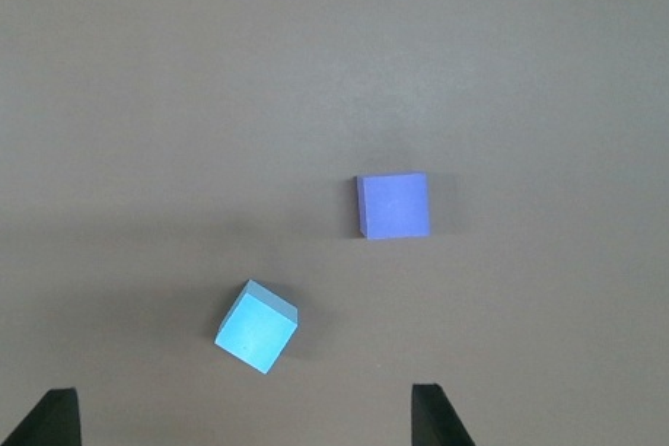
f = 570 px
1. fingertips—the loose light blue cube distance (meters)? Tell me briefly.
0.388m in a straight line.
